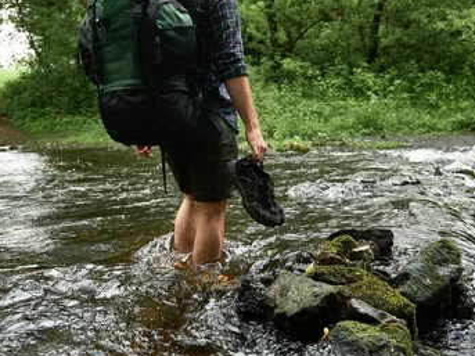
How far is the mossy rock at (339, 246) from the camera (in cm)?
379.5
